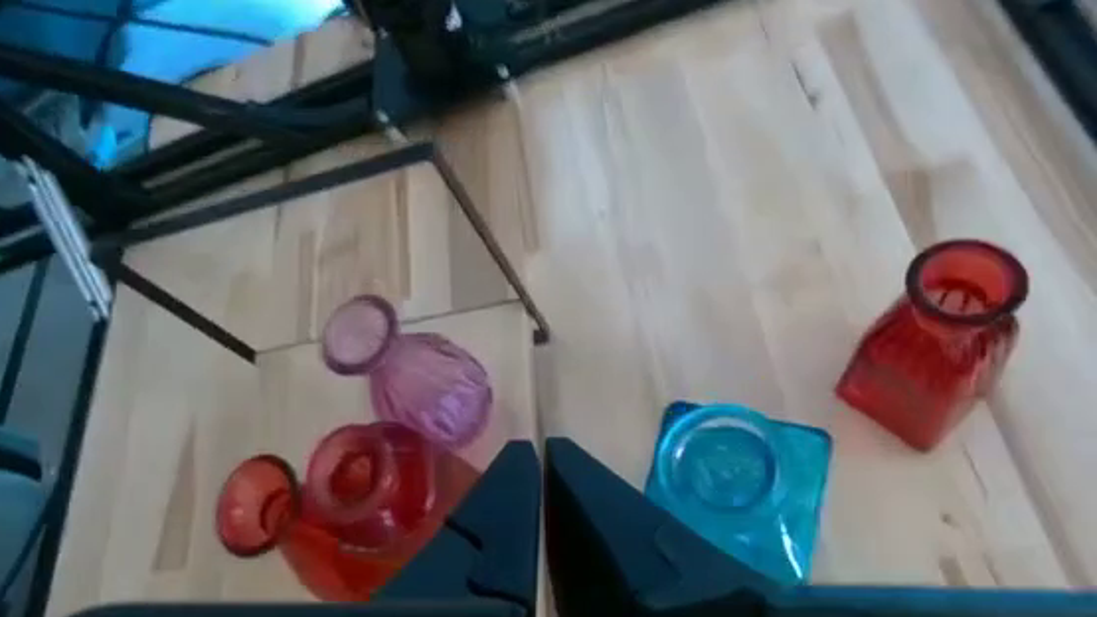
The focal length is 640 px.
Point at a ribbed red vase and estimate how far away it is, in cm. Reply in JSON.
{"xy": [931, 352], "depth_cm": 26.1}
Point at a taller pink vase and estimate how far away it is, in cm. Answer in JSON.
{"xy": [427, 378], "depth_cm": 30.2}
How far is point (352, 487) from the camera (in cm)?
22.5
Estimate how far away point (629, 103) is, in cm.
47.1
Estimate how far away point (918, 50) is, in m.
0.40
